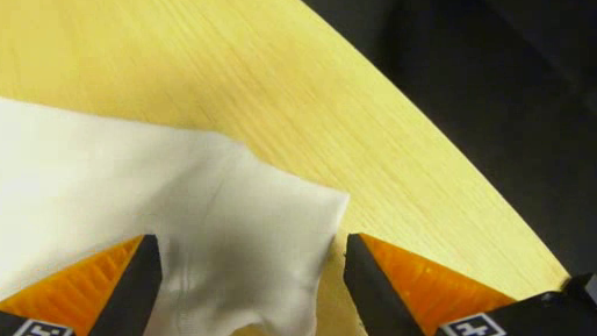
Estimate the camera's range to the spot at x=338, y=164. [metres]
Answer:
That's 0.189 metres.
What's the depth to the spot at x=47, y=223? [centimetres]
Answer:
14.9 centimetres, roughly.
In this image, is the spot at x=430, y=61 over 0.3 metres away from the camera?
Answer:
Yes
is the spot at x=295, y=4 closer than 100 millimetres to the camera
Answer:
No
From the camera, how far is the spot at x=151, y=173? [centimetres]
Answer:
Roughly 17.0 centimetres from the viewpoint.
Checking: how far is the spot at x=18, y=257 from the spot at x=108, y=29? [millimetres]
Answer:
Close to 173 millimetres.
